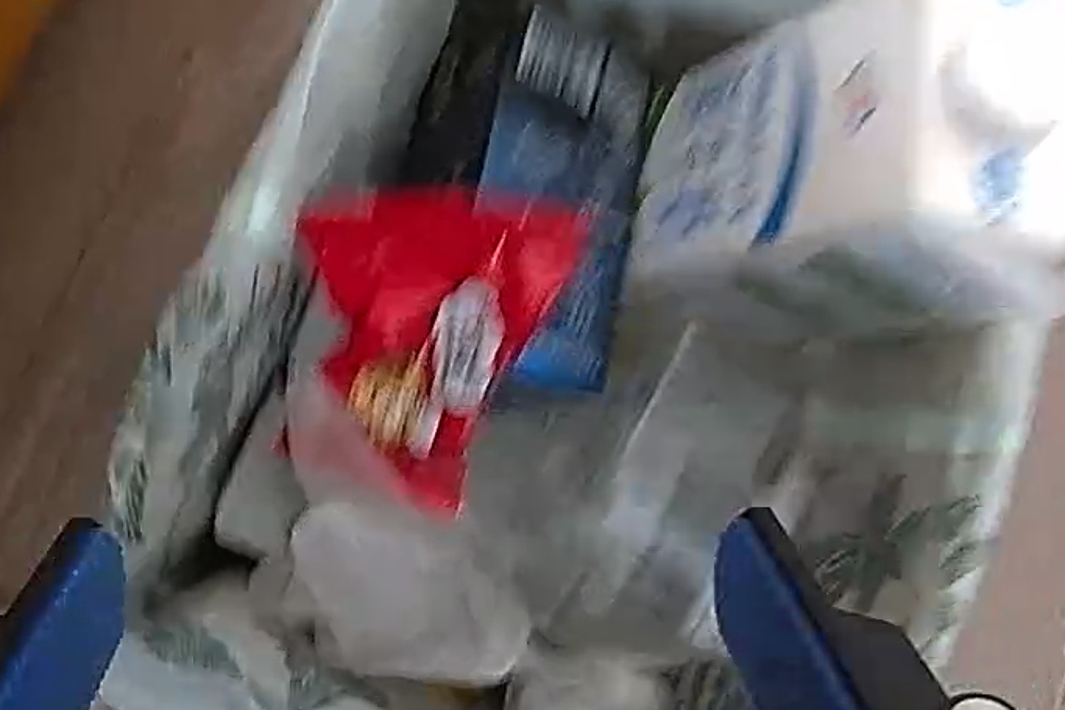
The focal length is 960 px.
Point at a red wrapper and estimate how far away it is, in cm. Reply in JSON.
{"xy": [440, 286], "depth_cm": 24.7}
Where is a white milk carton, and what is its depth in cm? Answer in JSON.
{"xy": [916, 153], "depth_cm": 18.7}
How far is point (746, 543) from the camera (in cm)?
10.4
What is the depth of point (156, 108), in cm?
39.8
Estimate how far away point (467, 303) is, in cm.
24.7
